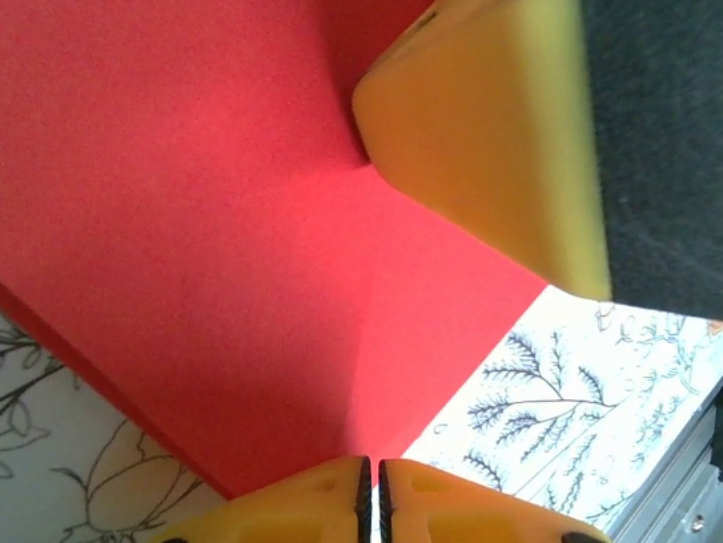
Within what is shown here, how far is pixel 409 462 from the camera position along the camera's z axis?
8.5 centimetres

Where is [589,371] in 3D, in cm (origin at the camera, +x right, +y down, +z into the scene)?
(6.7, 3.0, 15.1)

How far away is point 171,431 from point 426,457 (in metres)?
0.059

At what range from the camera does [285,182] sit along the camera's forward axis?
0.074 meters

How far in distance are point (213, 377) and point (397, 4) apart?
0.061 m

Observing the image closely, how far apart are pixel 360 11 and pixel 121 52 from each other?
0.034 meters

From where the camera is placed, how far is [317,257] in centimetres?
8.0

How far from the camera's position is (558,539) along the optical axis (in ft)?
0.200

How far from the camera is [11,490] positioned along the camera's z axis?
0.201 feet

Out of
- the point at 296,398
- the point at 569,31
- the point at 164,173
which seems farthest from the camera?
the point at 296,398

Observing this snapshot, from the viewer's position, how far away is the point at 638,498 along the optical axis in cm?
21.0

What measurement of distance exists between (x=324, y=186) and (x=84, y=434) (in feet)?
0.152

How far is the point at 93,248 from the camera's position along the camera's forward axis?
6.0cm

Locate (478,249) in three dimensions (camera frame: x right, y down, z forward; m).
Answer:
(0.023, -0.004, 0.104)

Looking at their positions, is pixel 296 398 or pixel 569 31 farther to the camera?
pixel 296 398

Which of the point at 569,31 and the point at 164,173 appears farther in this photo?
the point at 164,173

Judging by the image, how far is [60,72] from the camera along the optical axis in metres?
0.054

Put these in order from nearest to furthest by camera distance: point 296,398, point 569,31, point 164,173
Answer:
1. point 569,31
2. point 164,173
3. point 296,398

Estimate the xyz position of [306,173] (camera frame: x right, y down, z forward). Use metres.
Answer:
(-0.008, -0.014, 0.075)

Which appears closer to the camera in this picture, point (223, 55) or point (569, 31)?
point (569, 31)

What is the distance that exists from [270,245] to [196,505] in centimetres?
4.1

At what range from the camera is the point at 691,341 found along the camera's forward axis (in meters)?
0.202

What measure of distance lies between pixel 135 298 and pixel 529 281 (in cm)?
8.5
